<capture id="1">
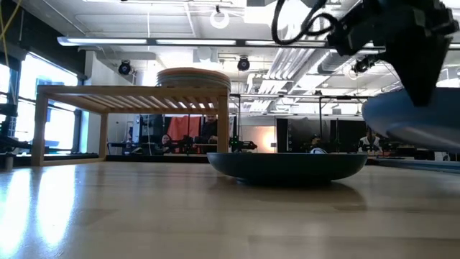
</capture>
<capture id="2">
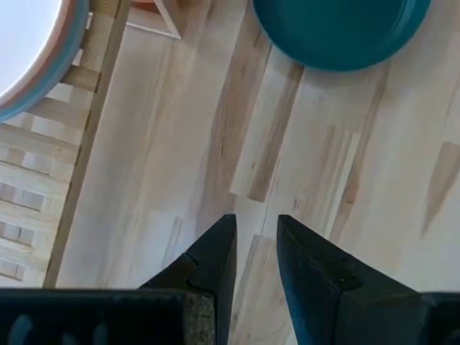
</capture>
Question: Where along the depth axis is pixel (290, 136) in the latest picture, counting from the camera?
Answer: 37.8 cm

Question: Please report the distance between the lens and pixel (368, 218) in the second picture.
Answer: 37.4 cm

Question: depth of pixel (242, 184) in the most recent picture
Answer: 38.3 cm

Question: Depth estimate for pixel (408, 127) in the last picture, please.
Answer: 36.9 cm

